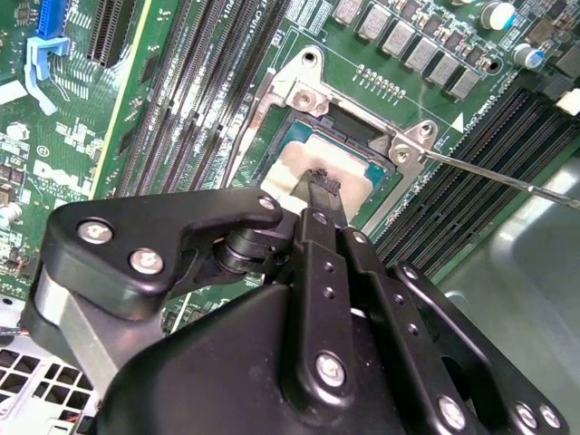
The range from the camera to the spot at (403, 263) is 126 millimetres.
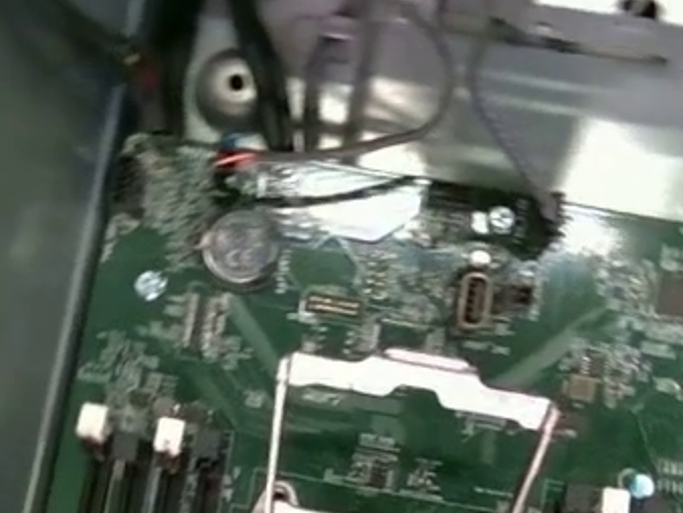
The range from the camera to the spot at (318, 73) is 258 millimetres.
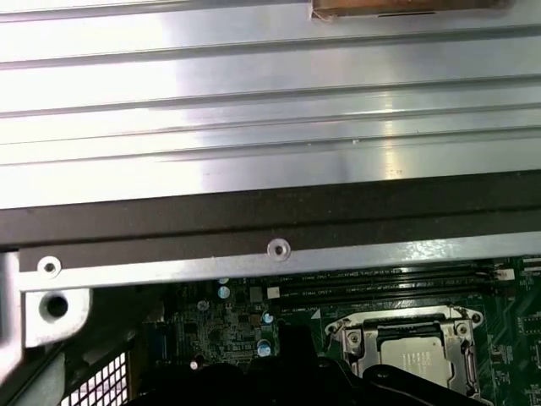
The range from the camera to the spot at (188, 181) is 255 millimetres.
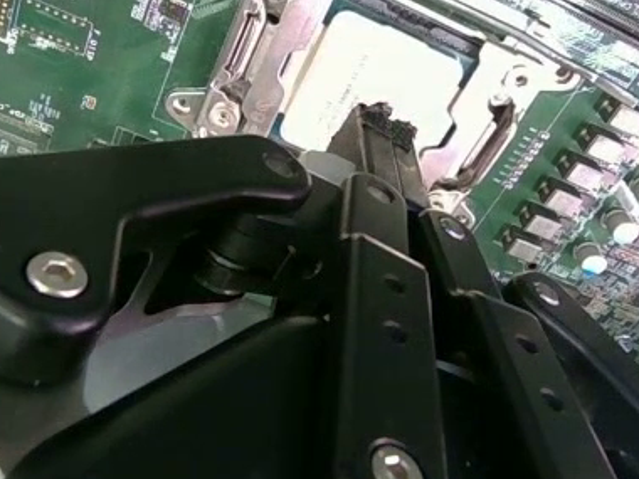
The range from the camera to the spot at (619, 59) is 179 millimetres.
